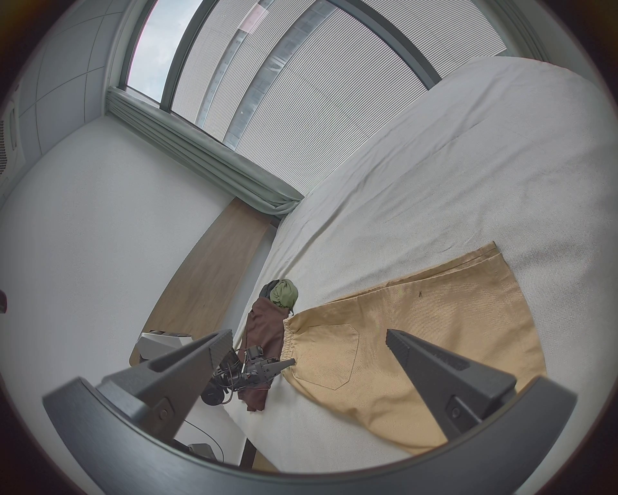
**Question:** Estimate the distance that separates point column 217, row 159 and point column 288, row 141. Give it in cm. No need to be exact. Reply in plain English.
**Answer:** The estimated distance from point column 288, row 141 to point column 217, row 159 is 59 centimetres.

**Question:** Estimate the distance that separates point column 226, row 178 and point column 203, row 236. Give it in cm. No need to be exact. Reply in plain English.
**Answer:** The estimated distance from point column 203, row 236 to point column 226, row 178 is 52 centimetres.

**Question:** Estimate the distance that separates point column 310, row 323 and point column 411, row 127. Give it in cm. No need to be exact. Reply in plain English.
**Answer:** The estimated distance from point column 411, row 127 to point column 310, row 323 is 83 centimetres.

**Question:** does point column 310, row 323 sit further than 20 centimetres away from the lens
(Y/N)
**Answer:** Y

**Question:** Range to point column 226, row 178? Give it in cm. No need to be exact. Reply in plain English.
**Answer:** In this image, the depth of point column 226, row 178 is roughly 123 centimetres.

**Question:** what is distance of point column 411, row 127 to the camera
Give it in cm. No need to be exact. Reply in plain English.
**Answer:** Point column 411, row 127 sits 54 centimetres from the camera.

